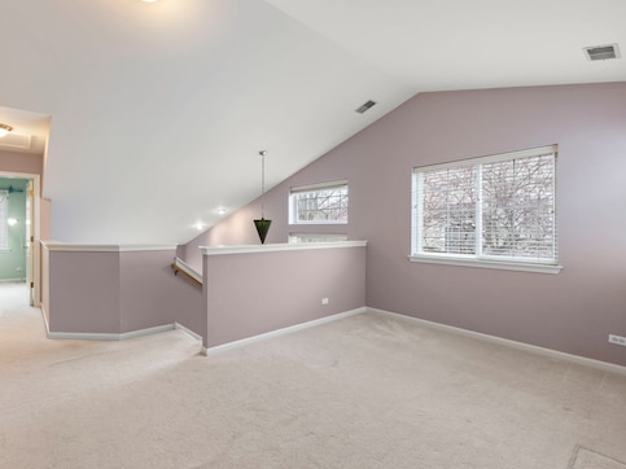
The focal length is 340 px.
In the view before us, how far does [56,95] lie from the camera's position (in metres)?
3.07

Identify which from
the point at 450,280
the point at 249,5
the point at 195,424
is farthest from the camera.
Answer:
the point at 450,280

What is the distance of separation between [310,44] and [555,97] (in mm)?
2475

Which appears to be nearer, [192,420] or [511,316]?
[192,420]

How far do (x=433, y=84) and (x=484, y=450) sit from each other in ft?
12.2

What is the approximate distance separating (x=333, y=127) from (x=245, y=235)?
2.99 meters

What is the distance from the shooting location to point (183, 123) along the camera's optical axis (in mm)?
3901

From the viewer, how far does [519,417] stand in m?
2.47

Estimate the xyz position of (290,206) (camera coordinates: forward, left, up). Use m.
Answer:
(6.32, 0.43, 0.51)

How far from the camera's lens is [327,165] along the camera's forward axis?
573 centimetres

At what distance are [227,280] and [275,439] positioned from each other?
180cm

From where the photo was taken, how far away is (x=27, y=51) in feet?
8.56

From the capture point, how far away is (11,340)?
3.68m

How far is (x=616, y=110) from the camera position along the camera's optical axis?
3250mm

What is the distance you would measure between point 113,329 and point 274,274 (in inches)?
75.3

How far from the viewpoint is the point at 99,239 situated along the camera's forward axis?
5.86 m

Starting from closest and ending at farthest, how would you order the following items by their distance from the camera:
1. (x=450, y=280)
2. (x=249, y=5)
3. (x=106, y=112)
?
(x=249, y=5) < (x=106, y=112) < (x=450, y=280)

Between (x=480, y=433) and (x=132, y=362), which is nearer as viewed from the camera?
(x=480, y=433)

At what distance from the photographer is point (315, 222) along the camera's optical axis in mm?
6046

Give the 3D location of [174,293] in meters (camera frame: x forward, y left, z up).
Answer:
(4.11, 1.71, -0.72)

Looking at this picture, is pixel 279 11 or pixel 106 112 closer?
pixel 279 11

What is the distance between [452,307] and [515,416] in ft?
6.30

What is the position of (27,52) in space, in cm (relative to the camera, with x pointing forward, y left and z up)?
(262, 231, 147)
